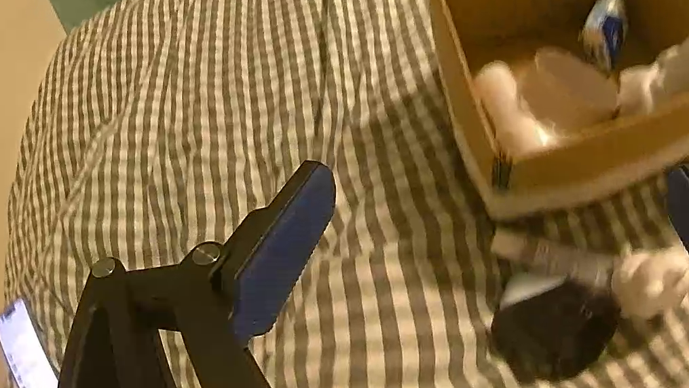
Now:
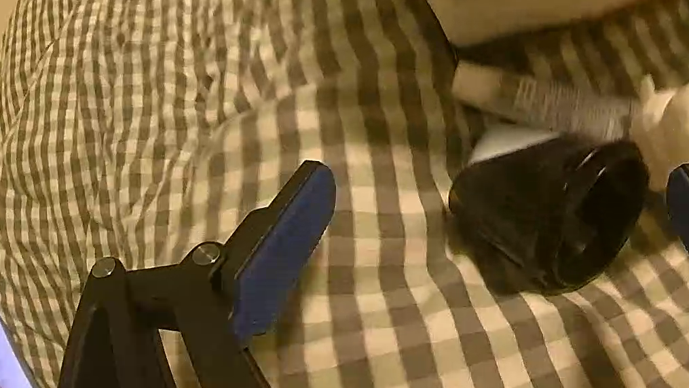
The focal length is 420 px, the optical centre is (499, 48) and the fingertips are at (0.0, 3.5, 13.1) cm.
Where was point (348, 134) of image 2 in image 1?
[424, 282]
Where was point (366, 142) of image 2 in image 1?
[436, 288]
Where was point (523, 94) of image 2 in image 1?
[540, 253]
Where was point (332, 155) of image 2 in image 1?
[413, 296]
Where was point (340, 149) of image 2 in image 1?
[418, 292]
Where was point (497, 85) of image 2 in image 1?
[522, 246]
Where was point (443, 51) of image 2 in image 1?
[484, 219]
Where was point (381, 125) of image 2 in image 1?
[445, 275]
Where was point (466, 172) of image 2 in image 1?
[503, 310]
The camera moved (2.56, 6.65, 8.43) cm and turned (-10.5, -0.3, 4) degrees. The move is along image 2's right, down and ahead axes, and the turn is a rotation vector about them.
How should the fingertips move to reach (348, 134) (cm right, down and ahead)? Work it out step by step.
Same point in image 1: (424, 282)
Lens distortion: noticeable, but triangulation still works here
Without the rotation = (424, 282) rotated by (10.5, 0.3, -4) degrees = (445, 194)
Disparity in x = 445 - 348 = 97 px
Pixels from centre = 445 - 499 = -54 px
Depth = (focal length * move right - pixels from centre * move ahead) / disparity = (420 * 2.56 - (-54) * 8.43) / 97 = (1075.2 - (-455.22)) / 97 = 1530.42 / 97 = 15.8 cm
Right of the camera: about -6.1 cm
Down from the camera: about 3.5 cm
Offset = (right, down, depth) - fingertips = (-6.1, 3.5, 15.8) - (0.0, 3.5, 13.1) = (-6.1, 0.0, 2.7) cm
Would the fingertips close on that exact spot? no
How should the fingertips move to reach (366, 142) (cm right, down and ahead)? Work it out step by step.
Same point in image 1: (436, 288)
Lens distortion: noticeable, but triangulation still works here
Without the rotation = (436, 288) rotated by (10.5, 0.3, -4) degrees = (456, 198)
Disparity in x = 456 - 366 = 90 px
Pixels from centre = 456 - 499 = -43 px
Depth = (focal length * move right - pixels from centre * move ahead) / disparity = (420 * 2.56 - (-43) * 8.43) / 90 = (1075.2 - (-362.49)) / 90 = 1437.69 / 90 = 16.0 cm
Right of the camera: about -5.4 cm
Down from the camera: about 3.8 cm
Offset = (right, down, depth) - fingertips = (-5.4, 3.8, 16.0) - (0.0, 3.5, 13.1) = (-5.4, 0.3, 2.9) cm
Would the fingertips close on that exact spot? no
